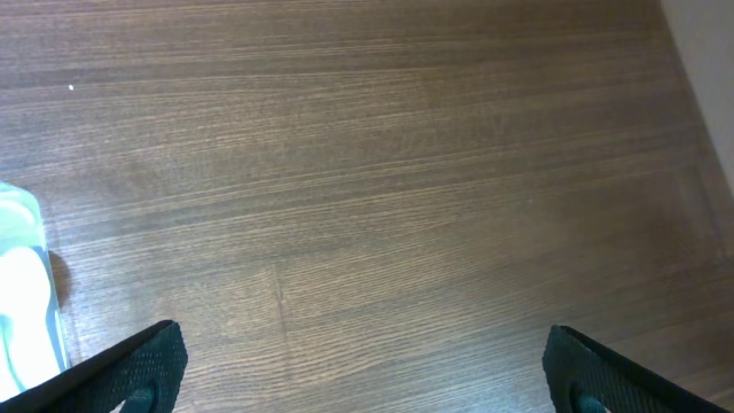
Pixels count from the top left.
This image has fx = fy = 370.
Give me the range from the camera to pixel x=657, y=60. 41.6 cm
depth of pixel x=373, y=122 34.2 cm
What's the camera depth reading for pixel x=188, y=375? 28.0 cm
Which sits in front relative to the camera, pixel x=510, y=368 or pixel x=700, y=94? pixel x=510, y=368
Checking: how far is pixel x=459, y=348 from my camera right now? 32.0 cm
